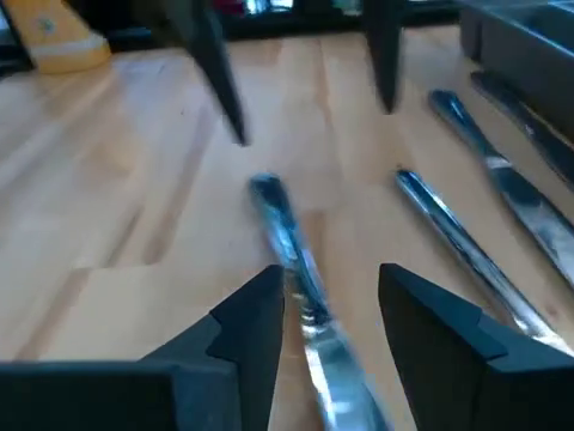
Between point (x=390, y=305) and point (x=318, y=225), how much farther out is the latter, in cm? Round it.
9 centimeters
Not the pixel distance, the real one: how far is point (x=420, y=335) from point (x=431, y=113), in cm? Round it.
23 centimeters
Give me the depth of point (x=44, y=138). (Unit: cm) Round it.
30 centimeters
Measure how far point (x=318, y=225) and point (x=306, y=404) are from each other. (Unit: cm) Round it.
9 centimeters
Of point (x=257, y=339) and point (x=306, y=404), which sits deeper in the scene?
point (x=306, y=404)
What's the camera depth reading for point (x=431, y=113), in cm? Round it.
28 centimeters
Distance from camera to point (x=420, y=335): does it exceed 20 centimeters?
no
